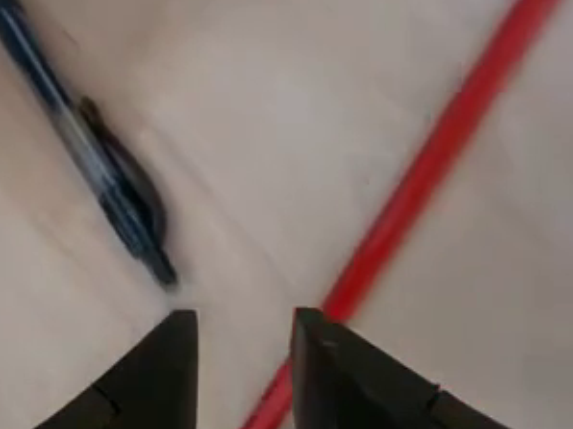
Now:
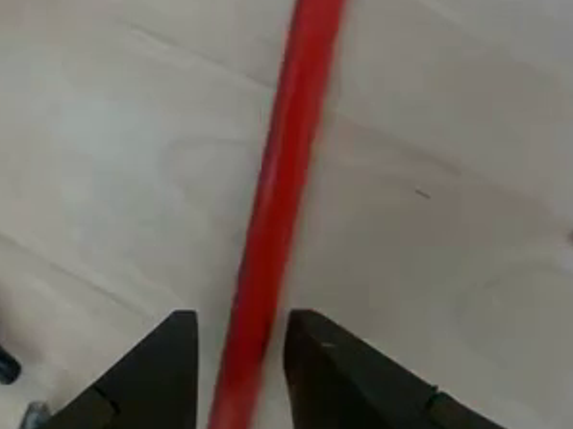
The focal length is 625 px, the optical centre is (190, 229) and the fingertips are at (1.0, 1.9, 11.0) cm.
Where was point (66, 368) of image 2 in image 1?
[208, 290]
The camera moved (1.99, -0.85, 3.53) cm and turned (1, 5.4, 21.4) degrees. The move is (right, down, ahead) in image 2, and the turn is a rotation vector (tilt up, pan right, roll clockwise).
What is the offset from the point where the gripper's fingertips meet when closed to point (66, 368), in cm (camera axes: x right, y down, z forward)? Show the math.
In image 1: (208, 290)
Lens distortion: small
Without the rotation = (208, 290) rotated by (-1, -5.4, -21.4) degrees = (173, 301)
Disparity in x = 173 - 66 = 107 px
Pixels from centre = 173 - 190 = -17 px
Depth = (focal length * move right - pixels from centre * move ahead) / disparity = (625 * 1.99 - (-17) * 3.53) / 107 = (1243.75 - (-60.01)) / 107 = 1303.76 / 107 = 12.2 cm
Right of the camera = (x - centre x) * depth / focal length = (66 - 190) * 12.2 / 625 = -2.4 cm
Down from the camera = (y - centre y) * depth / focal length = (368 - 229) * 12.2 / 625 = 2.7 cm
Offset = (right, down, depth) - fingertips = (-2.4, 2.7, 12.2) - (1.0, 1.9, 11.0) = (-3.4, 0.8, 1.2) cm
If I closed now, would that point be between the fingertips? maybe
